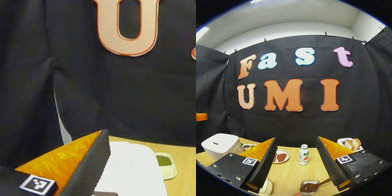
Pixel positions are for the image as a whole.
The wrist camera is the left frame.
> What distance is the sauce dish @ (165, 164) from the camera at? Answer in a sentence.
The depth is 0.646 m.
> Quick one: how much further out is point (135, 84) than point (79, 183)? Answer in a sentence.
The gap is 0.738 m.
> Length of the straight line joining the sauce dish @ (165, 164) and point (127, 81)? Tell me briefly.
~0.433 m
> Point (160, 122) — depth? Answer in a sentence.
It's about 0.839 m away.
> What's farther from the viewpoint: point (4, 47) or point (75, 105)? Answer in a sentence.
Point (75, 105), it's more distant.
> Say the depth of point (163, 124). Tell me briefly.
Close to 0.834 m.
